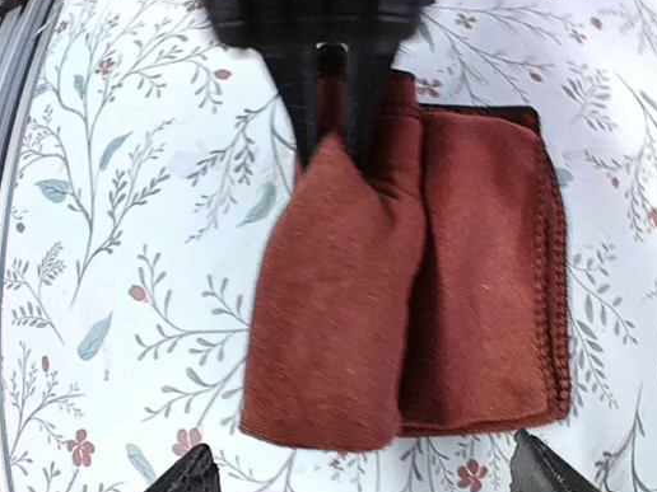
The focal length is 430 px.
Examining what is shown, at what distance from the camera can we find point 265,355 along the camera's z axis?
0.130m

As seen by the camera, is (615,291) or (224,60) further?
(224,60)

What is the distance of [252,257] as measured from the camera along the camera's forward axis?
0.199 meters

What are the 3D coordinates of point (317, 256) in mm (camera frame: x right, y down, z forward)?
(-3, 3, 134)

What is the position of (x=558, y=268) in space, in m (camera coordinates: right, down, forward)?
(0.100, 0.010, 0.171)

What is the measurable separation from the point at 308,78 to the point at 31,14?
35.6 cm

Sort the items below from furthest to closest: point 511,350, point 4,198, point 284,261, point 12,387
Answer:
1. point 4,198
2. point 12,387
3. point 511,350
4. point 284,261

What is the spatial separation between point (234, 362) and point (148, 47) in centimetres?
21.3

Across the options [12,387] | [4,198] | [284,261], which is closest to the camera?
[284,261]

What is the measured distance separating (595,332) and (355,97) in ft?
0.481

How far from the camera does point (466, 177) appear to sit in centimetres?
17.8

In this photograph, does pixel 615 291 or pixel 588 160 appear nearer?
pixel 615 291

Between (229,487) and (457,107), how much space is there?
8.41 inches

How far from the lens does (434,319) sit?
16.6 centimetres

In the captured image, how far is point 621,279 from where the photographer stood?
175mm

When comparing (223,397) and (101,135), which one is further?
(101,135)

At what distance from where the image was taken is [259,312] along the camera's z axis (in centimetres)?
13.6

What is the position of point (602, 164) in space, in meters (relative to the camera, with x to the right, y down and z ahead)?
(0.144, -0.043, 0.194)

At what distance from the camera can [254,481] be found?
6.56 inches

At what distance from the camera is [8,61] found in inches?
10.97

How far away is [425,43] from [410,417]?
0.655ft

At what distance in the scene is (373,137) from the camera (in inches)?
6.43

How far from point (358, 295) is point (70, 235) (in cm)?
17.7
